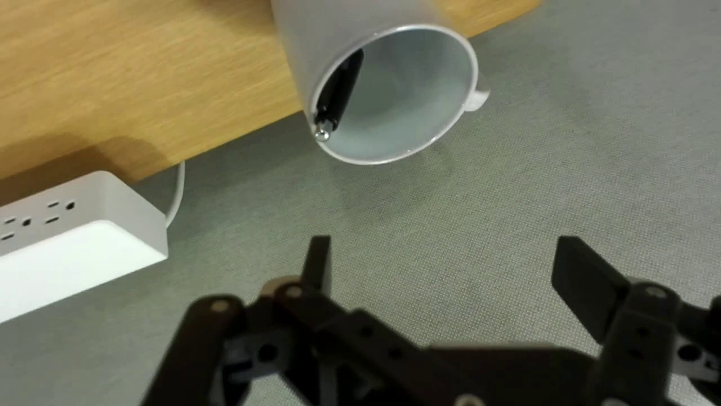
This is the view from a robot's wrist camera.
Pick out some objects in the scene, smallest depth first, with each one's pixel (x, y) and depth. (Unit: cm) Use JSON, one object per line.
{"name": "black pen", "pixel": [334, 97], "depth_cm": 20.1}
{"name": "white mug", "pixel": [418, 75], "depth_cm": 24.5}
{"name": "white power strip", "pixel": [72, 237], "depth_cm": 27.3}

